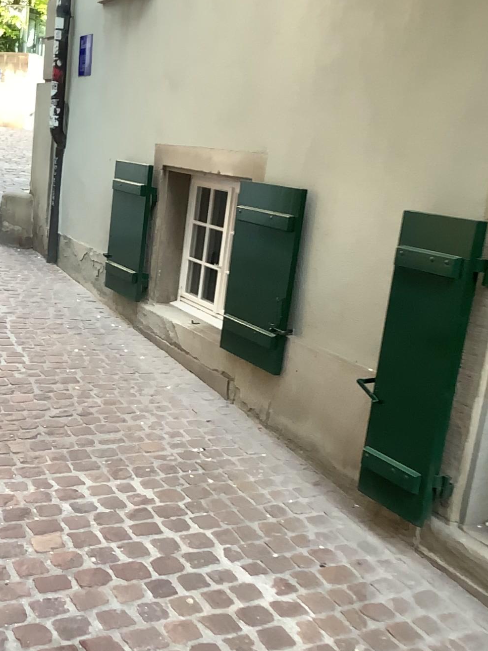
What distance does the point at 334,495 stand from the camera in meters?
3.09

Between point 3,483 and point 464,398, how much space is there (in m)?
1.60

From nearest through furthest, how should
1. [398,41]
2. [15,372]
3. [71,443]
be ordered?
[398,41], [71,443], [15,372]

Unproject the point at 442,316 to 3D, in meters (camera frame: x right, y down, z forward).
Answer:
(0.64, -0.03, 2.54)

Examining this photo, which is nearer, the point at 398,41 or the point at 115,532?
the point at 115,532

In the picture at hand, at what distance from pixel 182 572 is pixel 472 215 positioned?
149 centimetres

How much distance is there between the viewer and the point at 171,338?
4.56m

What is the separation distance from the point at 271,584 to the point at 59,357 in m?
2.19

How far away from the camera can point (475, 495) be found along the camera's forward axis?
2.65 meters

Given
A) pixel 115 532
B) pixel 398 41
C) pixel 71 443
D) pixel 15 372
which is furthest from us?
pixel 15 372

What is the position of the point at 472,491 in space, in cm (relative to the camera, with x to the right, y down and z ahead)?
(78, 56, 265)

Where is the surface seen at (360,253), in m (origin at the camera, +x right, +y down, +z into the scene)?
(0.46, -0.28, 3.13)

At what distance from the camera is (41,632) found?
1997mm

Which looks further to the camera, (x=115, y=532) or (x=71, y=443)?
(x=71, y=443)

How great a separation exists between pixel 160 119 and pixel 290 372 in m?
2.14

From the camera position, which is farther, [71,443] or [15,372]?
[15,372]

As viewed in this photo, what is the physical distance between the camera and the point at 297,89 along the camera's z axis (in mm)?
3540

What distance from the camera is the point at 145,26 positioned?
5.08 meters

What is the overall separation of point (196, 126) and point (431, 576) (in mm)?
2832

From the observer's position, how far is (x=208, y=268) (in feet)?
15.2

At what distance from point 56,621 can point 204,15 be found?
11.0 ft

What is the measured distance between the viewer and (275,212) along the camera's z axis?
3518mm

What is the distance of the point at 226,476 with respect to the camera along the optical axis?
3121mm
